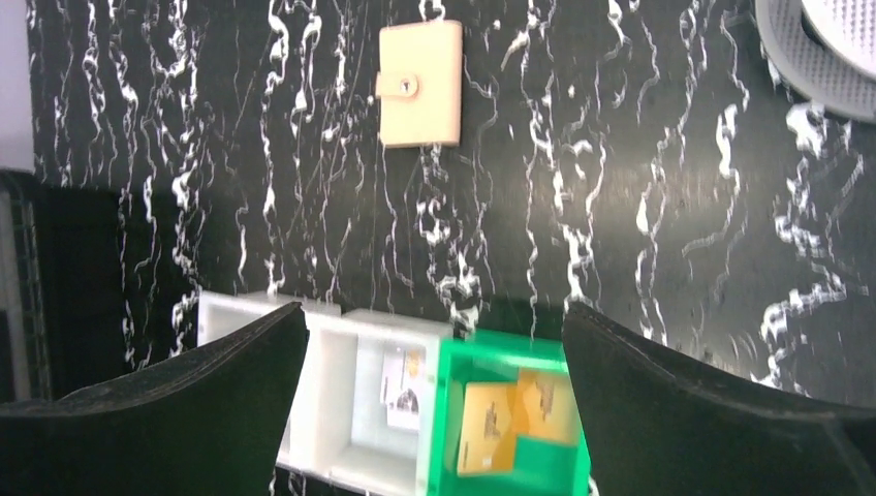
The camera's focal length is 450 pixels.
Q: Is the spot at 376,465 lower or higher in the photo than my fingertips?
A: lower
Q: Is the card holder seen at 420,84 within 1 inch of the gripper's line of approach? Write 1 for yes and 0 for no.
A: 0
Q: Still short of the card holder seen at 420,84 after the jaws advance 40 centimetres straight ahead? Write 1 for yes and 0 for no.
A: 0
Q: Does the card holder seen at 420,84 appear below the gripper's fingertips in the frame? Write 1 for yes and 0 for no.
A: 0
